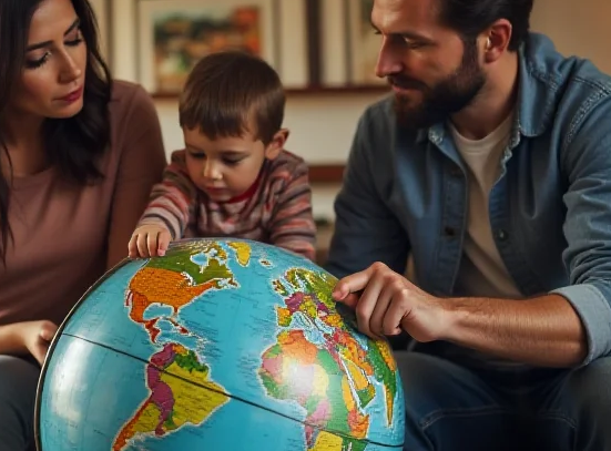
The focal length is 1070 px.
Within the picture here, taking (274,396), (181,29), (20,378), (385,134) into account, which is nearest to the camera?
(274,396)

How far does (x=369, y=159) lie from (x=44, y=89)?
0.65 metres

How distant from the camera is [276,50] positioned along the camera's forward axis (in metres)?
6.06

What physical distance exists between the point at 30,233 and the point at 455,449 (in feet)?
2.93

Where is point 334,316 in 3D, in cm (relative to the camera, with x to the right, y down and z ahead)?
(3, 11, 128)

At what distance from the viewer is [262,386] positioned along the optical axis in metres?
1.15

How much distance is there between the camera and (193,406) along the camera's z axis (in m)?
1.13

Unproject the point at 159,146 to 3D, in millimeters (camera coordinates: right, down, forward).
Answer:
(-296, -159, 2165)

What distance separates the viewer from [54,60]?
197cm

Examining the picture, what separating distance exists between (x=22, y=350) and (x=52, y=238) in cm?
25

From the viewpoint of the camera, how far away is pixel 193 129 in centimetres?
195

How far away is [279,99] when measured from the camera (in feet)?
6.62

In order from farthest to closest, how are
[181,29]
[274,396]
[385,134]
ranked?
1. [181,29]
2. [385,134]
3. [274,396]

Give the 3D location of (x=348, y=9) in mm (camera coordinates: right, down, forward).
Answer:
(240, -1205, 6029)

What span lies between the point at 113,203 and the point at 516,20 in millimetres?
844

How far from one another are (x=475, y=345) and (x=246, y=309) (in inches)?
19.3

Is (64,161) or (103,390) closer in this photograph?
(103,390)

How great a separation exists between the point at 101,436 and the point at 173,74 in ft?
16.8

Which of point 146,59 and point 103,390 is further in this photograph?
point 146,59

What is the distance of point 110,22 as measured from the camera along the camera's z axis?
6.20 m

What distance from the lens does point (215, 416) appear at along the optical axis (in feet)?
3.71

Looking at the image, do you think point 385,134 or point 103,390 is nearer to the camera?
point 103,390

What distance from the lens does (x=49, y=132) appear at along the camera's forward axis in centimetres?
213
